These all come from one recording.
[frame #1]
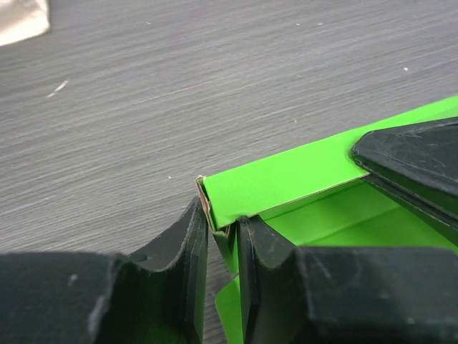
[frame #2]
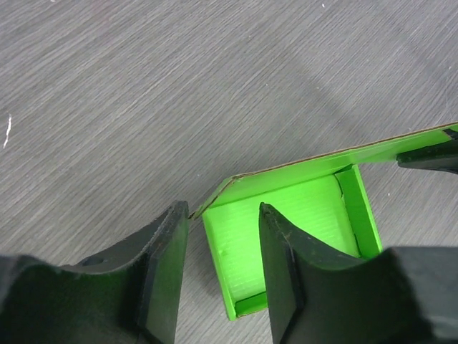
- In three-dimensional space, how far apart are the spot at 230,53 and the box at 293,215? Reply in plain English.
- The straight-line distance between the spot at 230,53 and the box at 293,215 is 15.6 cm.
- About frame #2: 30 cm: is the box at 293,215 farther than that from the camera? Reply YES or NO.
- NO
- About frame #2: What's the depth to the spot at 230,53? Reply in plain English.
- The photo places the spot at 230,53 at a depth of 25.7 cm.
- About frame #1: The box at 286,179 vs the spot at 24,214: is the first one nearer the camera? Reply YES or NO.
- YES
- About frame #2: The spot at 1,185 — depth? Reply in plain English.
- The camera sees the spot at 1,185 at a depth of 20.2 cm.
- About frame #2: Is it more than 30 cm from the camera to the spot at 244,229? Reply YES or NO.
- NO
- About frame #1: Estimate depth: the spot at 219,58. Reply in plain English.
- From the lens, the spot at 219,58 is about 25.8 cm away.
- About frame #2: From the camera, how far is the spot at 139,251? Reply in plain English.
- The spot at 139,251 lies at roughly 8.1 cm from the camera.
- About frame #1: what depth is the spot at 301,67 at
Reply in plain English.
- The spot at 301,67 has a depth from the camera of 24.8 cm.
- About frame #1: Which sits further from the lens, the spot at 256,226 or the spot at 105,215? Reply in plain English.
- Seen from the camera, of the spot at 105,215 and the spot at 256,226 the further one is the spot at 105,215.
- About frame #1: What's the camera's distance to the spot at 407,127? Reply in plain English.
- The spot at 407,127 sits 10.7 cm from the camera.
